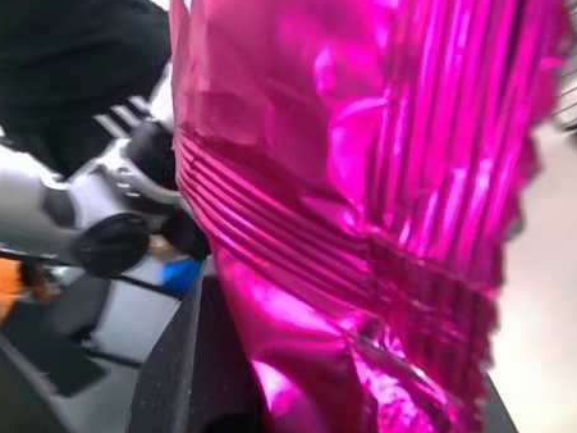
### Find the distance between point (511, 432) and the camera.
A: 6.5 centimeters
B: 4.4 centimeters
A

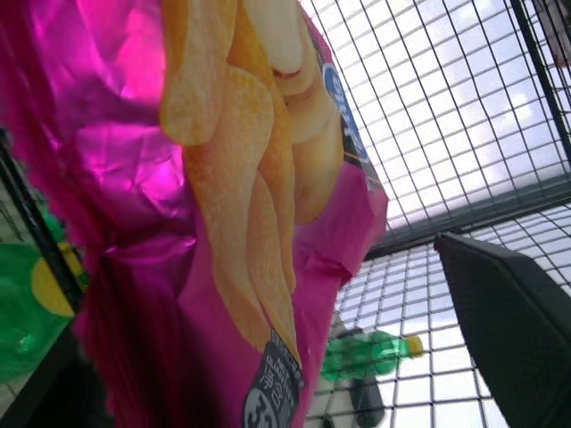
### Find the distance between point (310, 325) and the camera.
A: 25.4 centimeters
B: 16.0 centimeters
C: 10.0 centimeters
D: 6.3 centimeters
C

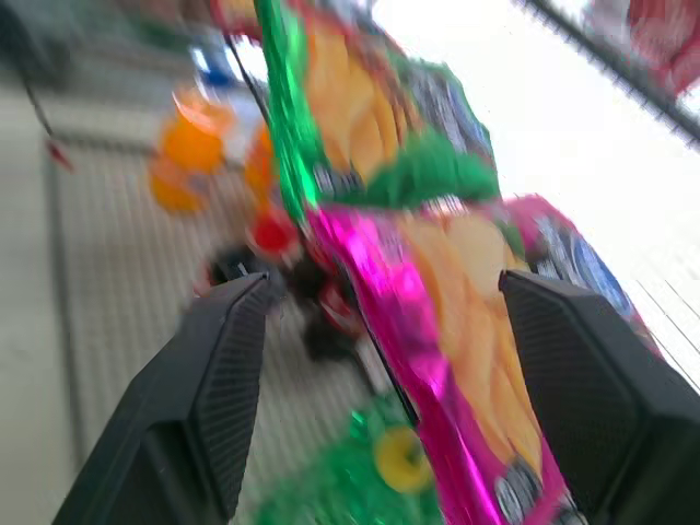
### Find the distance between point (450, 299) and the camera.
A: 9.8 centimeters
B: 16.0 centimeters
B

